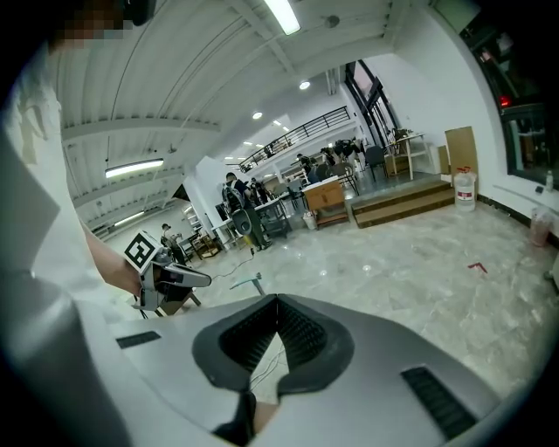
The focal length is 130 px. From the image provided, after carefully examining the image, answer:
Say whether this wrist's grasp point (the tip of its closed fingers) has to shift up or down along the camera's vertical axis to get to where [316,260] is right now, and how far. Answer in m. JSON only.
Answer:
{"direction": "down", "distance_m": 0.379}

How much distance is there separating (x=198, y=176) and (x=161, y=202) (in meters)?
2.03

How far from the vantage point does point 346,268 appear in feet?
3.83

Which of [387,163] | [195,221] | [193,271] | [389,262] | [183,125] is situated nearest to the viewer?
[193,271]

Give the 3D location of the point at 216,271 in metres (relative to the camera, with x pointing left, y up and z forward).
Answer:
(1.270, -0.945, 2.428)

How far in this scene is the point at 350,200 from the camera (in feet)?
7.26

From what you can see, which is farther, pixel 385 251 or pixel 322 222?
pixel 322 222

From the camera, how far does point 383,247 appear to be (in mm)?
1148

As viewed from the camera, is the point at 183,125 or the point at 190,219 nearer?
the point at 183,125

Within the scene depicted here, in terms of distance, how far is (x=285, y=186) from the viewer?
3.38 metres

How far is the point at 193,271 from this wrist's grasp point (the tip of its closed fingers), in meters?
0.25

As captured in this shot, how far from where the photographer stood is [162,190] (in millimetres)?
3447

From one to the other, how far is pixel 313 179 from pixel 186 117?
2699 mm

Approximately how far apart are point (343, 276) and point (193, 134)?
3404mm

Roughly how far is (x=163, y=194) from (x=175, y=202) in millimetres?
633

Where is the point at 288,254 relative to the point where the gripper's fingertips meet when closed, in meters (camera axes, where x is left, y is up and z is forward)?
(-0.149, -0.400, 1.829)

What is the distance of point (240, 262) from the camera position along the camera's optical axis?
2367 millimetres

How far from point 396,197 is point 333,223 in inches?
44.62

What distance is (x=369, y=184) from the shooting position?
2.55 meters

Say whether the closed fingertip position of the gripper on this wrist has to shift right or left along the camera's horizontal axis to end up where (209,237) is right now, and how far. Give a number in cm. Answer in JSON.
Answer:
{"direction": "left", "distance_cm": 209.5}

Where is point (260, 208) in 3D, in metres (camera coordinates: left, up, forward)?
(0.354, 0.309, 2.494)

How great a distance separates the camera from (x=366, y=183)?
274.4 centimetres

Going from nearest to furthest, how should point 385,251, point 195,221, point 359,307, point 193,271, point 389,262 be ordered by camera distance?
point 193,271
point 359,307
point 389,262
point 385,251
point 195,221

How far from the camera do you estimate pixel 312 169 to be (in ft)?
8.82

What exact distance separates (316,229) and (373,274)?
146.4cm

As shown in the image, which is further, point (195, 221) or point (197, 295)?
point (195, 221)

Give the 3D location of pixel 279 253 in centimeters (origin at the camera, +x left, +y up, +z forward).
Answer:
(-1.2, -46.9, 207.1)
